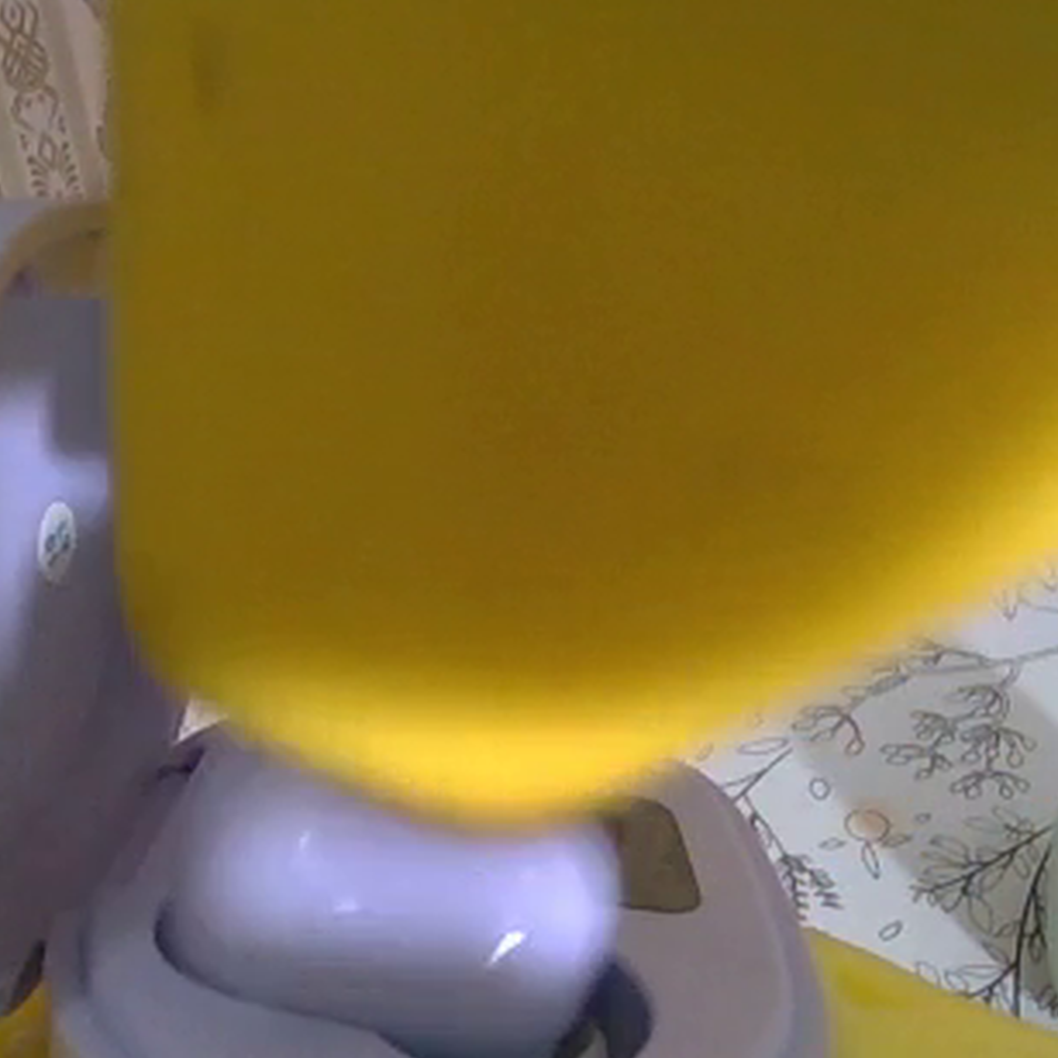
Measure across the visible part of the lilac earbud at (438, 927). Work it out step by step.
Real span ≈ 2.0 cm
Opposite edges: (177, 867), (603, 966)
Span in pixels = sqrt((603 - 177)^2 + (966 - 867)^2) = 437 px
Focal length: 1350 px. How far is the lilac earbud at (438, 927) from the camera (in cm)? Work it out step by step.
Depth = focal length * real span / span in pixels = 1350 * 2.0 / 437 = 6.2 cm
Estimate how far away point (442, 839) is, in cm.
6.3
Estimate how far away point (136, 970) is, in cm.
6.0
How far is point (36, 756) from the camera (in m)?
0.075
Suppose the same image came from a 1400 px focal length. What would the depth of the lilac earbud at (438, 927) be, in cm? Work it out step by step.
Depth = focal length * real span / span in pixels = 1400 * 2.0 / 437 = 6.4 cm
